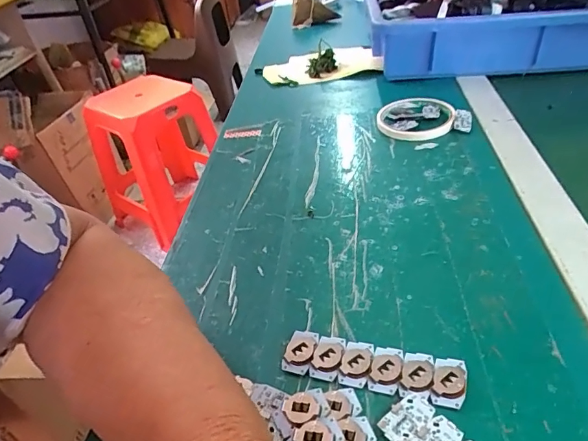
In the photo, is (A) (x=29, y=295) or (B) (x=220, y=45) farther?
(B) (x=220, y=45)

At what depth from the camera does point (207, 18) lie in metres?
2.139

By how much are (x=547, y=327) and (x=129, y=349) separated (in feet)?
0.797

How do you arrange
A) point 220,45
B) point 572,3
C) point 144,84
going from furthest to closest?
point 220,45 → point 144,84 → point 572,3

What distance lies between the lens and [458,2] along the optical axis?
59.9cm

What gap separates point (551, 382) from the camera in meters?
0.240

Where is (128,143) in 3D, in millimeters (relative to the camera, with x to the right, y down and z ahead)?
(-510, -240, 1424)

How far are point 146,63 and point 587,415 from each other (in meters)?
2.854

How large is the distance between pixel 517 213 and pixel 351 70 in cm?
37.9

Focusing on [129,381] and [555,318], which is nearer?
[129,381]

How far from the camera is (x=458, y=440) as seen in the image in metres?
0.221

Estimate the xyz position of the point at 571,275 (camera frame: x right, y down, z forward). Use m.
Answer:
(0.194, 0.039, 0.299)

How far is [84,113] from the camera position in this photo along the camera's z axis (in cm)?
158.2

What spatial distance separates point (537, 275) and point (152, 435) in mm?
263

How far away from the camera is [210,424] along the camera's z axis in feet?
0.583

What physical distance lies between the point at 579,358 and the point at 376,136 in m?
0.308

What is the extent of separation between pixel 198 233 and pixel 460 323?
236 millimetres

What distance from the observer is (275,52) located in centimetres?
101.3

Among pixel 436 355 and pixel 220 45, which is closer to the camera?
pixel 436 355

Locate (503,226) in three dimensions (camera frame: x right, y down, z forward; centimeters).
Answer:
(16.8, 0.5, 34.8)

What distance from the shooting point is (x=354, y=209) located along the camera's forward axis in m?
0.392

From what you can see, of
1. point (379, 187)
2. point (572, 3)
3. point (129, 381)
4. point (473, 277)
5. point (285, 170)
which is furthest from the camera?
point (572, 3)

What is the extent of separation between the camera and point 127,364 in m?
0.221
